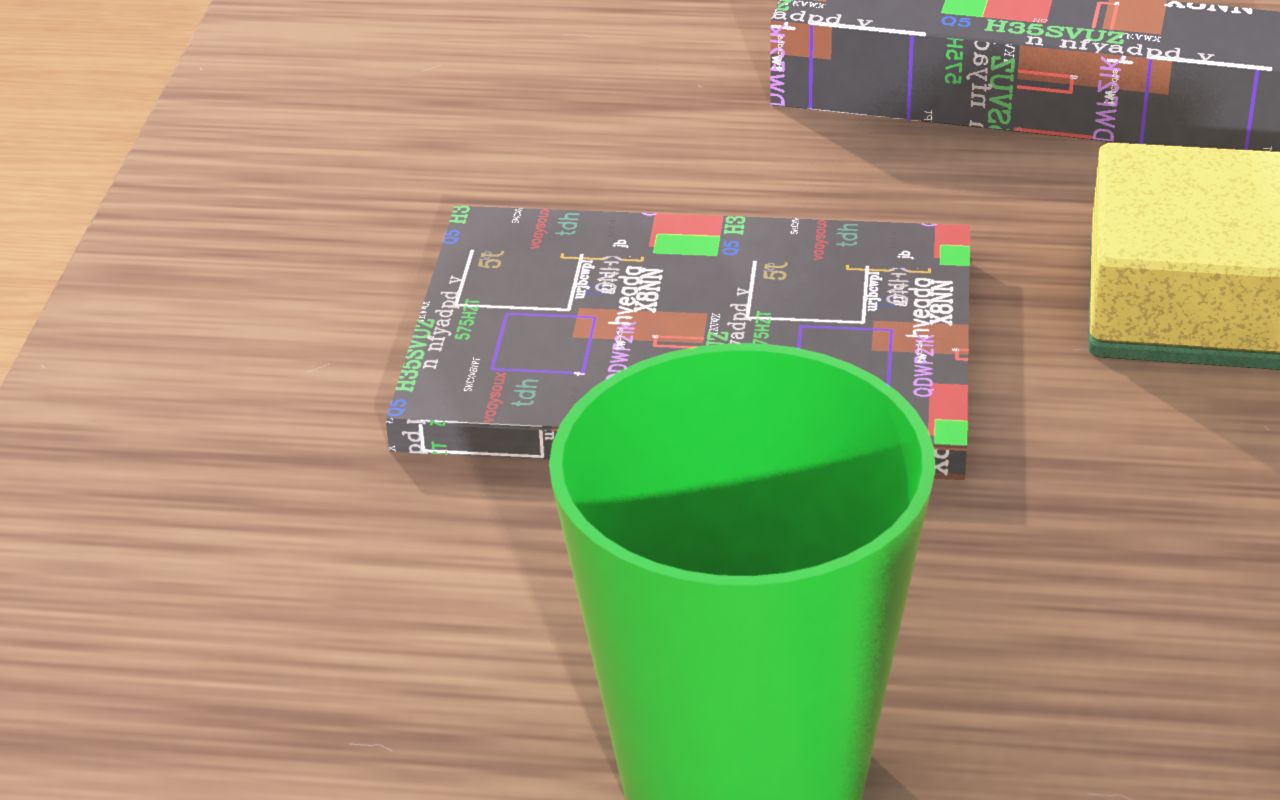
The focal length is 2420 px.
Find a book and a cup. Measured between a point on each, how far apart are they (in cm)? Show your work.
Book: pixel (664, 290), depth ≈ 80.2 cm
Cup: pixel (742, 505), depth ≈ 63.4 cm
Gap in the image plane ≈ 6.7 cm
Depth gap = 80.2 - 63.4 = 16.8 cm
Straight-line distance = √(gap in the image plane² + depth gap²) = √(6.7² + 16.8²) = 18.1 cm
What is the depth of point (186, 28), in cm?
276.4
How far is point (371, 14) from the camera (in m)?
0.99
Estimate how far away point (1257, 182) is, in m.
0.80
